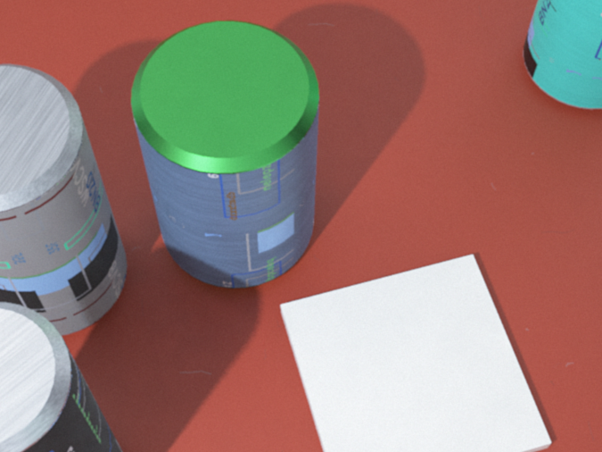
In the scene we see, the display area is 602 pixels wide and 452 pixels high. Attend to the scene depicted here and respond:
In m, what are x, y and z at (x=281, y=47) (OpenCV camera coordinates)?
(-0.008, -0.071, 0.396)

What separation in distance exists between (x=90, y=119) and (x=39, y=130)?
15.2cm

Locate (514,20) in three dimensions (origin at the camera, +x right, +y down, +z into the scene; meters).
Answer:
(0.118, -0.113, 0.546)

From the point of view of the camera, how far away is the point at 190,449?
0.429 metres

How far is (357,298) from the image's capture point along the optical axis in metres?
0.456

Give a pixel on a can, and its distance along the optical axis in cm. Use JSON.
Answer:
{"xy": [230, 149], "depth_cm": 37.3}

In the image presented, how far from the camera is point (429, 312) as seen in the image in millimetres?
453

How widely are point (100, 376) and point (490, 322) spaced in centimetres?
17.9

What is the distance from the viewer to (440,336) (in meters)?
0.448

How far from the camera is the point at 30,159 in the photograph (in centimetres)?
35.6

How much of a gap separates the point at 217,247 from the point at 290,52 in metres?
0.091

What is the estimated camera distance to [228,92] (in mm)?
386

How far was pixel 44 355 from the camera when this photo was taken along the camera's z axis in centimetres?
30.7

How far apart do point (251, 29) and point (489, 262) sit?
16.4 centimetres

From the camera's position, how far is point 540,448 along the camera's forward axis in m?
0.429

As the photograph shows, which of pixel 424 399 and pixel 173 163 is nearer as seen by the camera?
pixel 173 163

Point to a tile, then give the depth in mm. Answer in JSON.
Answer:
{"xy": [411, 380], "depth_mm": 438}
